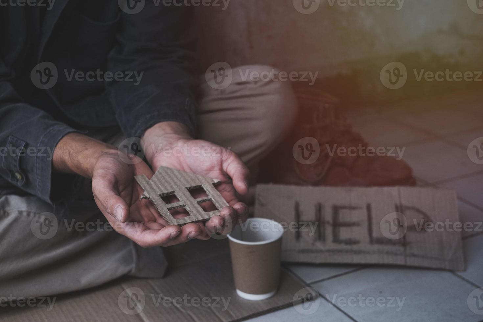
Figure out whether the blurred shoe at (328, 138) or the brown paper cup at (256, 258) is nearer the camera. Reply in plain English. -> Out of the brown paper cup at (256, 258) and the blurred shoe at (328, 138), closest to the camera is the brown paper cup.
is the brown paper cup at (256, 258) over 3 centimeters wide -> yes
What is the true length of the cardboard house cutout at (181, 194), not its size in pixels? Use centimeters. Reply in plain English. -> End to end, the cardboard house cutout at (181, 194) spans about 12.3 centimeters.
